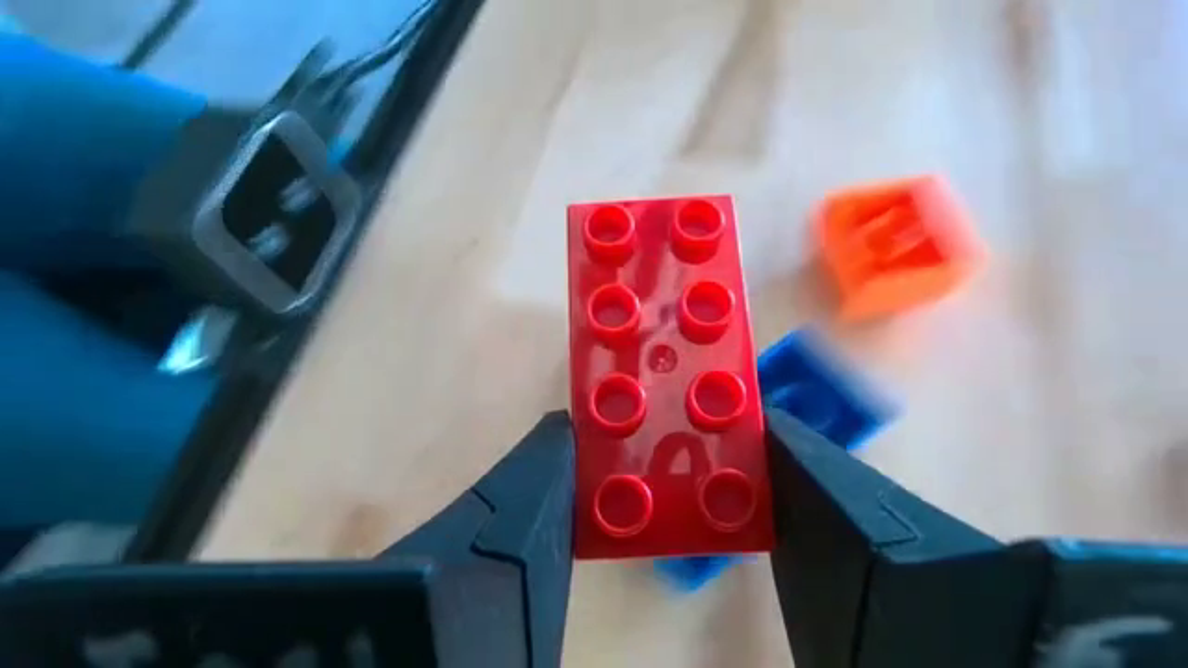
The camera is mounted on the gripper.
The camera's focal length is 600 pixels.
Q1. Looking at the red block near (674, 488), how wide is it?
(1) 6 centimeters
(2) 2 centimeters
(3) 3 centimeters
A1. 3

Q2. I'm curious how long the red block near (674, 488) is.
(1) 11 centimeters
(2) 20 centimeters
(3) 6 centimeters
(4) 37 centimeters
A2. 3

